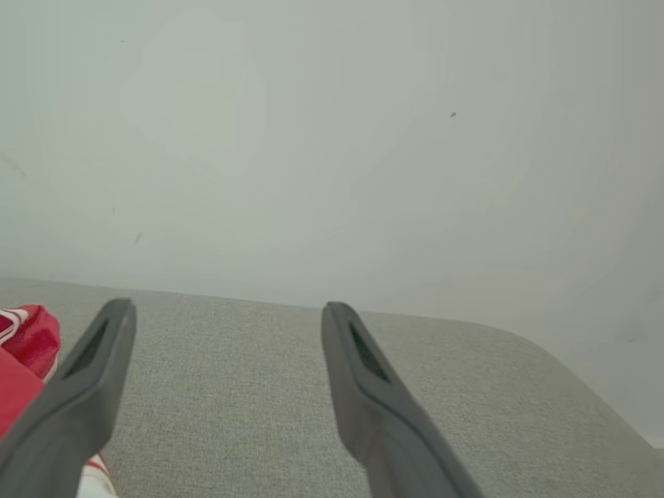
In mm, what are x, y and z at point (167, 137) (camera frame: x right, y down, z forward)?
(-207, -143, 589)

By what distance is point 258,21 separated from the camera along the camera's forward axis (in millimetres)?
573

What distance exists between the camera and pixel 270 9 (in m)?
0.572

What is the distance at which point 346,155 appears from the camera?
0.635 meters

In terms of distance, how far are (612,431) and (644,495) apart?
7.3 cm

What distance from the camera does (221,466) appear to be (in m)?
0.258

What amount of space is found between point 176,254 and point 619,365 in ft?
2.232

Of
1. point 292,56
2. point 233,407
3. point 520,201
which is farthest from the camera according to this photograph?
point 520,201

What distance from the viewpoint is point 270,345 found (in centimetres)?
39.6

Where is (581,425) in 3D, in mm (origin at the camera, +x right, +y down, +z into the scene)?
(190, 137, 402)

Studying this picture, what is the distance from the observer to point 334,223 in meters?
0.658

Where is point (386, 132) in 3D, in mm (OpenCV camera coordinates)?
(64, -145, 635)

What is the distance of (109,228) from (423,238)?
42.5 centimetres

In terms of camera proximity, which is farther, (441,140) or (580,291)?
(580,291)

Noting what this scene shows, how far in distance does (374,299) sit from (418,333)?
214mm

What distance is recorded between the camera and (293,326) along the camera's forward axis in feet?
1.450

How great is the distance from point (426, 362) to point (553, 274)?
1.240 feet

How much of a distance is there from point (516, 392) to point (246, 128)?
1.363 feet

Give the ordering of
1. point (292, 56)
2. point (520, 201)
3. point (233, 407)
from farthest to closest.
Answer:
1. point (520, 201)
2. point (292, 56)
3. point (233, 407)

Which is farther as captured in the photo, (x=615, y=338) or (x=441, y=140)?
(x=615, y=338)

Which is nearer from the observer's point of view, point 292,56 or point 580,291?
point 292,56

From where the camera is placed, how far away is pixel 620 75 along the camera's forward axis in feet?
2.176

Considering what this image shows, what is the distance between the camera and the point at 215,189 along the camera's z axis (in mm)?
618
